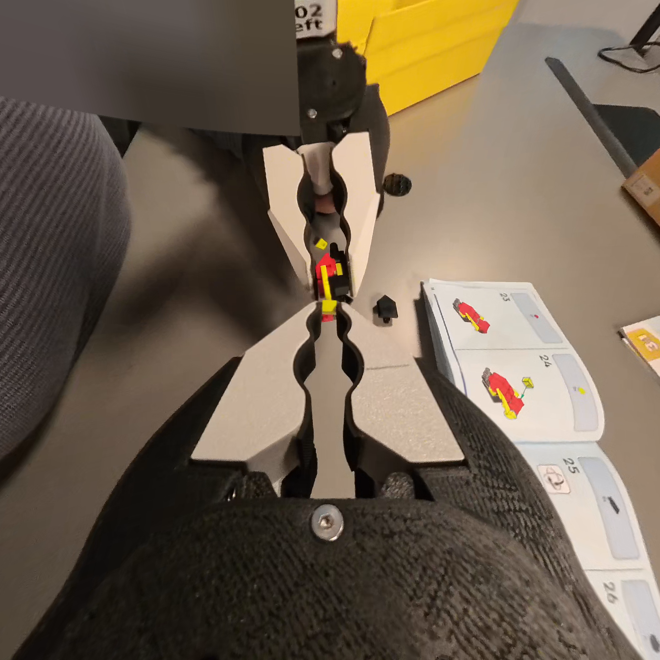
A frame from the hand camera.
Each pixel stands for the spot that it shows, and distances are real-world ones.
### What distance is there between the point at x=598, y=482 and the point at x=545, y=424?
About 4 cm

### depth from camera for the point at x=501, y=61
About 44 cm

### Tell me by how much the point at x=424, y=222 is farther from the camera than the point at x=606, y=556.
About 12 cm

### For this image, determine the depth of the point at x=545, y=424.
About 19 cm

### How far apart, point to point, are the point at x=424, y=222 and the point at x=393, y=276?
About 8 cm

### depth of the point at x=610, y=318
About 24 cm

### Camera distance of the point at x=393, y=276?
About 25 cm

